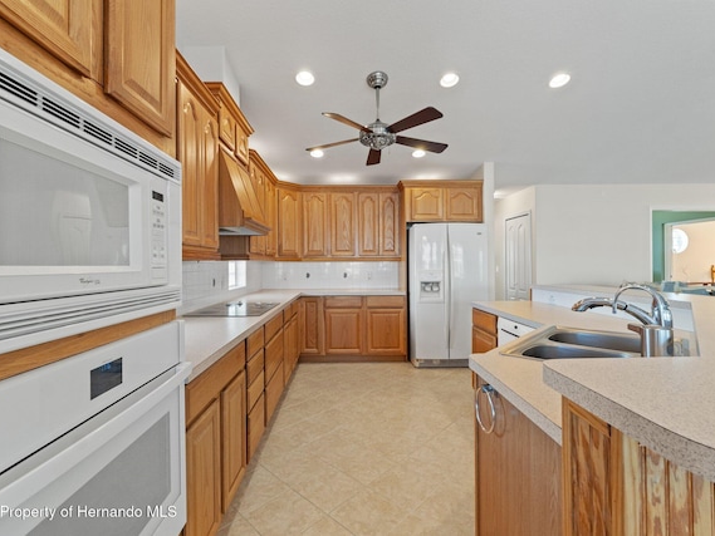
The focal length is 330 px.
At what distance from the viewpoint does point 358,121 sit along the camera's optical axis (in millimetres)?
3333

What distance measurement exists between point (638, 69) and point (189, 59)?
374 centimetres

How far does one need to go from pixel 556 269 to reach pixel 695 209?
2363 millimetres

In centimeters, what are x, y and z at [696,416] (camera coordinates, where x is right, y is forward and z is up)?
(39, 38, -17)

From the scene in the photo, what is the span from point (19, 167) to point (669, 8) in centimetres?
371

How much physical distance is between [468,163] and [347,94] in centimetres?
194

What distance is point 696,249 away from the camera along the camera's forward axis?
7.44 meters

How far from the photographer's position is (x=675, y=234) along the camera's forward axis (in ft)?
24.8

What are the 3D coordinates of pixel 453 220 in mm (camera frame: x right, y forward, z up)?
(1158, 4010, 584)

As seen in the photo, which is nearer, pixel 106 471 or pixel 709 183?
pixel 106 471

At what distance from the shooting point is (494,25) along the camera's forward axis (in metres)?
2.36

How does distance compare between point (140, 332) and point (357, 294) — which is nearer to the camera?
point (140, 332)

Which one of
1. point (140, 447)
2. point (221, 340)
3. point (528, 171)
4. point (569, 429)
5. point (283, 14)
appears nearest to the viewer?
point (569, 429)

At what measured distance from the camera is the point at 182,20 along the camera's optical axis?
6.72ft

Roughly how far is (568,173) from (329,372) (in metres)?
4.26

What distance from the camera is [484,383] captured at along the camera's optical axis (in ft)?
3.65

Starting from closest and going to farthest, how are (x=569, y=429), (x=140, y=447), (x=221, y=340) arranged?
(x=569, y=429), (x=140, y=447), (x=221, y=340)

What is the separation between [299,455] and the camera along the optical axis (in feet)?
6.74

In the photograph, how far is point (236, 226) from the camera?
2045 millimetres

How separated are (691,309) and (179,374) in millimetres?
2106

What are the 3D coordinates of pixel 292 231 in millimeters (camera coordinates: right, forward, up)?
(-861, 4247, 477)

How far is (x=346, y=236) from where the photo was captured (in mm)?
4326

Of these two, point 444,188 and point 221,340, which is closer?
point 221,340
